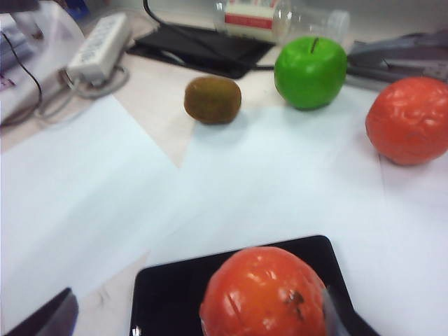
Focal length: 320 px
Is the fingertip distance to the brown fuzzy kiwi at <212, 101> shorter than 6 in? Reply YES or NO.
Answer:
NO
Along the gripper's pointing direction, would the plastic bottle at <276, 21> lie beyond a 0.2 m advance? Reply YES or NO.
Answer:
YES
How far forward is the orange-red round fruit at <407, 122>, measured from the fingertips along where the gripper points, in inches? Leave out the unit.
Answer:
7.1
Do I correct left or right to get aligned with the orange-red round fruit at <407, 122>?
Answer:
right
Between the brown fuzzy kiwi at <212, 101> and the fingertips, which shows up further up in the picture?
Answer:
the brown fuzzy kiwi at <212, 101>
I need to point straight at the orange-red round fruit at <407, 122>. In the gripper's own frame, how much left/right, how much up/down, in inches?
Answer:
right by 5.9 / down by 0.9
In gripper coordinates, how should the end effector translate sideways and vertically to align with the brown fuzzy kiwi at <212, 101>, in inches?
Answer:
left by 0.6 / down by 1.8
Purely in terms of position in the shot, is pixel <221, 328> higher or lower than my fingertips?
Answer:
lower
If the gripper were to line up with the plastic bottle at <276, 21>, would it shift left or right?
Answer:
right
